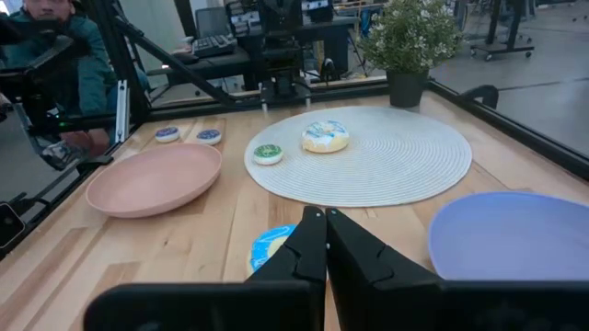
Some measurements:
The gripper needs to line up with the lilac plate at x=510, y=235; what side-to-side move does that take in metres? No need to be exact. Answer in a sentence. -> The arm's lateral step to align the jaws with the lilac plate at x=510, y=235 is 0.21 m right.
How should the TCP move vertically in its camera image, up or down, to point straight at the lilac plate at x=510, y=235? Answer in a sentence. -> Aiming the end effector at the lilac plate at x=510, y=235 requires, in the camera image, a move down.
What's the depth of the pink plate at x=156, y=180 in this frame in metres? No need to be exact. Answer in a sentence. -> The pink plate at x=156, y=180 has a depth from the camera of 0.48 m.
Tell me the sideways distance I'd have to cover to line up with the pink plate at x=156, y=180. Measure in metres. No need to be exact. Answer in a sentence. -> Laterally, the pink plate at x=156, y=180 lies away from the gripper tips by 0.23 m left.
Suppose you drive the end effector forward by 0.38 m. Would you still come up short of the lilac plate at x=510, y=235? (Y/N) -> N
